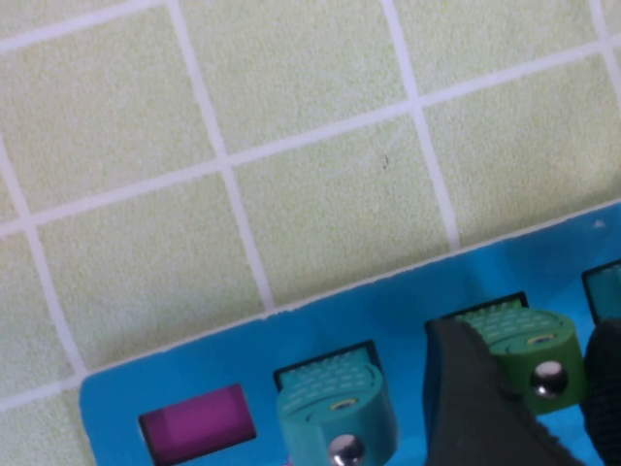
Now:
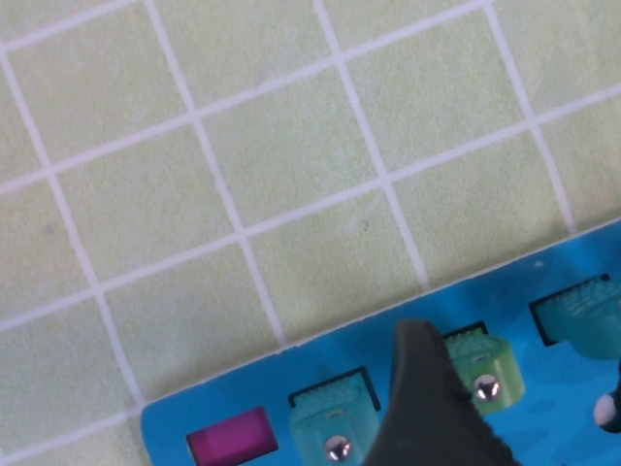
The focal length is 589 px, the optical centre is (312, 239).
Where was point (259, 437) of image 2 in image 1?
[232, 421]
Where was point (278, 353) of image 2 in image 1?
[264, 318]
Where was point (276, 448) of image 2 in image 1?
[253, 435]
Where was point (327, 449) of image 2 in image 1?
[332, 451]
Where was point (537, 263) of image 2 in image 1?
[596, 223]
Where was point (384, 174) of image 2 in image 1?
[415, 96]
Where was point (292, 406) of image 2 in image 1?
[279, 386]
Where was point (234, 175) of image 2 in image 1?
[218, 82]
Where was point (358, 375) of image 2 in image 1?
[363, 350]
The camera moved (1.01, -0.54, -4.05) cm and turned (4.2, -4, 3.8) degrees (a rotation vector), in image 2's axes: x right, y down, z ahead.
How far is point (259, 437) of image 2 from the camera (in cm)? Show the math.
Match in image 1: (232, 421)
Lens distortion: small
Corrected for the turn = (232, 421) rotated by (-4.2, 4, -3.8) degrees = (286, 472)
Parallax in y = 472 - 437 = 35 px
Pixels from centre = 472 - 239 = 233 px
Depth = (focal length * move down - pixels from centre * move ahead) / parallax = (589 * (-0.54) - 233 * (-4.05)) / 35 = (-318.06 - (-943.65)) / 35 = 625.59 / 35 = 17.9 cm
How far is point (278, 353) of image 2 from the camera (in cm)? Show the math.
Match in image 1: (264, 318)
Lens distortion: small
Corrected for the turn = (264, 318) rotated by (-4.2, 4, -3.8) degrees = (312, 364)
Parallax in x = 312 - 278 = 34 px
Pixels from centre = 312 - 312 = 0 px
Depth = (focal length * move right - pixels from centre * move ahead) / parallax = (589 * 1.01 - 0 * (-4.05)) / 34 = (594.89 - 0) / 34 = 594.89 / 34 = 17.5 cm
